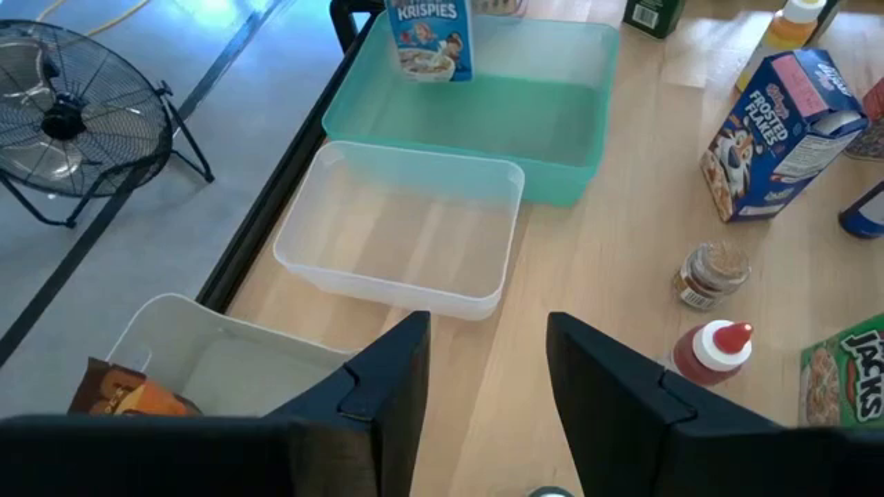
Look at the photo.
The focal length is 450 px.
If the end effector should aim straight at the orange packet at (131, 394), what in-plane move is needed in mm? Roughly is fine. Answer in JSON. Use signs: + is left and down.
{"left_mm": 210, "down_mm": 125}
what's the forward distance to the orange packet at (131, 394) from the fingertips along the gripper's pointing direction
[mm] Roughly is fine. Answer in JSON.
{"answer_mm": 136}
